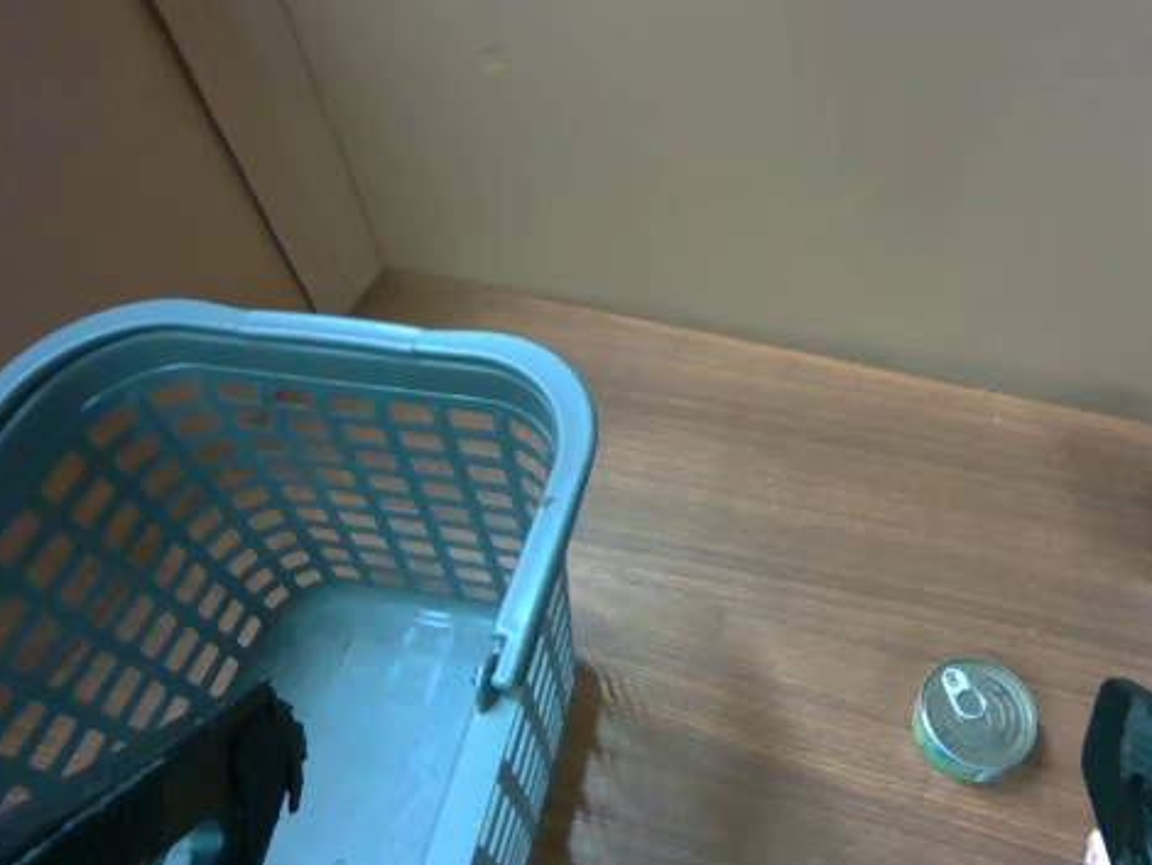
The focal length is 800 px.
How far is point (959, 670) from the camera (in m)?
0.540
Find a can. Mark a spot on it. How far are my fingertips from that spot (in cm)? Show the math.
Where the fingertips would meet: pixel (681, 723), depth ≈ 9.5 cm
Can: pixel (974, 719), depth ≈ 52.0 cm
Ahead = object depth - fingertip depth = 52.0 - 9.5 = 42.5 cm
Right of the fingertips ≈ 18.8 cm
Down from the fingertips ≈ 14.8 cm
Distance = √(ahead² + right² + down²) = √(42.5² + 18.8² + 14.8²) = 48.8 cm
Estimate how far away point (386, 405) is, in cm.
42.8
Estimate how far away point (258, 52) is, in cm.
64.7
